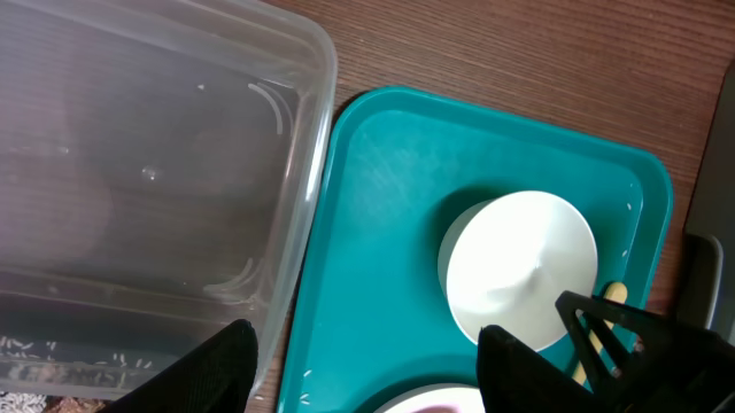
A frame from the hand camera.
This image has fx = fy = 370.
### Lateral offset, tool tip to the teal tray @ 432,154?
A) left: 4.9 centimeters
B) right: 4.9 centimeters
B)

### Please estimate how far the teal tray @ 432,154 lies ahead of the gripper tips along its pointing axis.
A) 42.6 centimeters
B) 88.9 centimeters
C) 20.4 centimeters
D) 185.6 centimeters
C)

